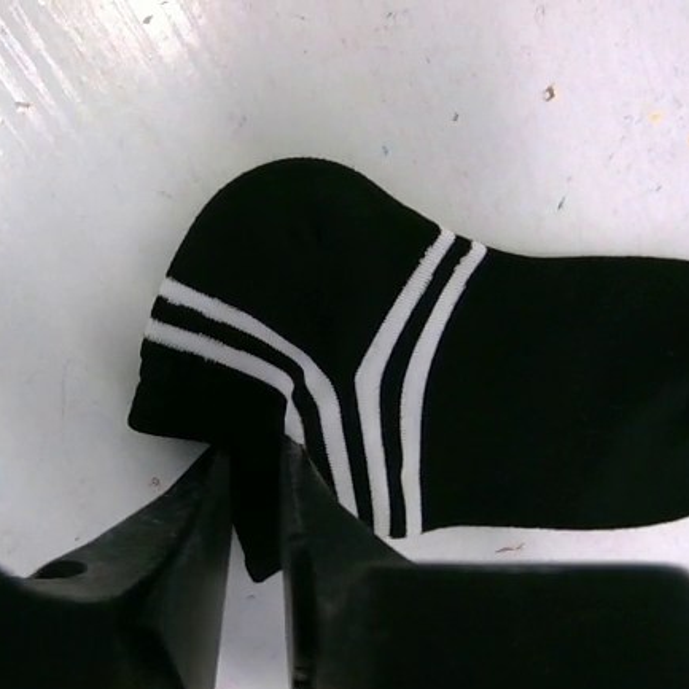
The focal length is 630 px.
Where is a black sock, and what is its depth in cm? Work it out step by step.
Pixel: (468, 382)
Endpoints: (424, 529), (499, 252)
Apparent size = √((499 - 424)² + (529 - 252)²) = 287 px
True size ≈ 7.6 cm
Distance from the camera = focal length × true size / apparent size = 630 × 7.6 / 287 = 16.7 cm
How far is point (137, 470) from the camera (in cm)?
14.8
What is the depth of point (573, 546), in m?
0.19
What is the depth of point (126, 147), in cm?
12.2
